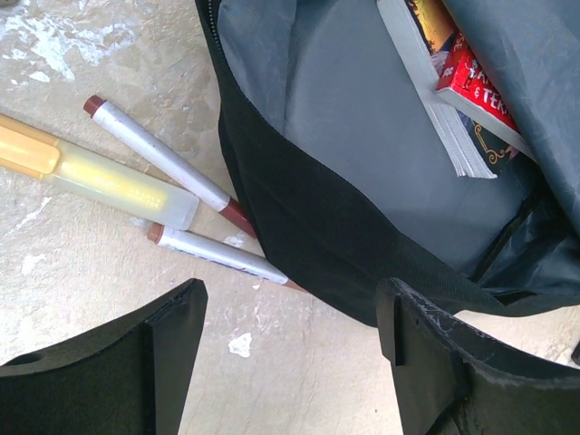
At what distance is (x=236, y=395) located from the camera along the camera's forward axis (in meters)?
0.27

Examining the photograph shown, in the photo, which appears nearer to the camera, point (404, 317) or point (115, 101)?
point (404, 317)

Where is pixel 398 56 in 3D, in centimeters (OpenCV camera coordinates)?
(7.5, -11.1, 26.3)

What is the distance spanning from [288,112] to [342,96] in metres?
0.04

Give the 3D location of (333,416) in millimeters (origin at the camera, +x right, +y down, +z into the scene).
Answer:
(35, 158, 305)

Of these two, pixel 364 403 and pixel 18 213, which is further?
pixel 364 403

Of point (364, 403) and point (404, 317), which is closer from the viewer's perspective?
point (404, 317)

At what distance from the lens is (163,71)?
231mm

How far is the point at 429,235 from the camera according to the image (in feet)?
0.97

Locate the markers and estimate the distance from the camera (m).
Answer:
(158, 159), 0.230 m

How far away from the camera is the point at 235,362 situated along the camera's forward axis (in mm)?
268

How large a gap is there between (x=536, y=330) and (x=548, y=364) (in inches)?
15.49

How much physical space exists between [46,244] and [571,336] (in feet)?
1.65

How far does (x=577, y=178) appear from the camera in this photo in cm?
25.7

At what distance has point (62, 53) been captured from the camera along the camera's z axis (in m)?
0.21

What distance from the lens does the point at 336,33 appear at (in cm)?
24.7

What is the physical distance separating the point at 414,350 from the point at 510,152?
229 mm

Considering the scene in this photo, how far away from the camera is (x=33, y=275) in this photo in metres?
0.22
